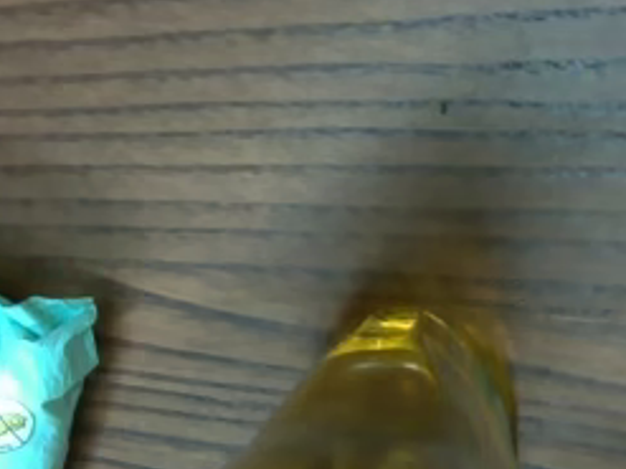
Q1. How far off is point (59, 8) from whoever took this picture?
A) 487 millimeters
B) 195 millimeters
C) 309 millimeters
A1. B

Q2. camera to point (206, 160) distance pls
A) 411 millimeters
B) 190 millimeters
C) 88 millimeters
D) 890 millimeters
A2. B

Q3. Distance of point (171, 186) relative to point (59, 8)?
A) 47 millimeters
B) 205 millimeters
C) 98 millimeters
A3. A

